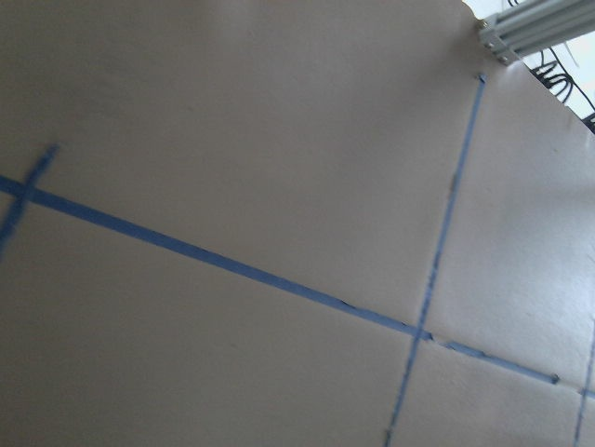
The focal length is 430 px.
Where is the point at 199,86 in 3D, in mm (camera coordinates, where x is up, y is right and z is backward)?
(115, -81, -357)

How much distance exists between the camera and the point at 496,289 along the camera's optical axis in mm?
556

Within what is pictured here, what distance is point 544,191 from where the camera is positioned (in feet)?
2.035

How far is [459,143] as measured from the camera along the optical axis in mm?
525

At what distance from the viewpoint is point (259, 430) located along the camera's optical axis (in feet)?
1.234

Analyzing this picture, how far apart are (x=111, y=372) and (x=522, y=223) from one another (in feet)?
1.745

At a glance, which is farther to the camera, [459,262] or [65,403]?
[459,262]

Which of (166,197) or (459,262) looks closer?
(166,197)

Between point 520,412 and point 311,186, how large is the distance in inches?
17.14

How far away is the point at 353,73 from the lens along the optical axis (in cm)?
44.3

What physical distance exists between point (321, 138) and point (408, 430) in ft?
1.067

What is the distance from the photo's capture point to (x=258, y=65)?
38.7 cm

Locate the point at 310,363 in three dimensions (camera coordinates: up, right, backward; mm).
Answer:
(-129, 12, -406)

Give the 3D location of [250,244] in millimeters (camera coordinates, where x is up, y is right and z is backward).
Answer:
(-16, -41, -377)

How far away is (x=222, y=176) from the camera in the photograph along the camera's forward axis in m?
0.365

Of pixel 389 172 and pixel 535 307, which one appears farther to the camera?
pixel 535 307

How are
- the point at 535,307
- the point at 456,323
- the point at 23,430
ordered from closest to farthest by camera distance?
the point at 23,430 → the point at 456,323 → the point at 535,307

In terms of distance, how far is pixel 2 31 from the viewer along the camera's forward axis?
287mm

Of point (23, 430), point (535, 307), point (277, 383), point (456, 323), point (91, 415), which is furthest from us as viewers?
point (535, 307)

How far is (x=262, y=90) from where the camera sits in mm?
387

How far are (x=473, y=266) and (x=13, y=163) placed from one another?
48.3 cm

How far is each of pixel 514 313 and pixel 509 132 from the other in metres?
0.241

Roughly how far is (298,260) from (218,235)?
8.2cm
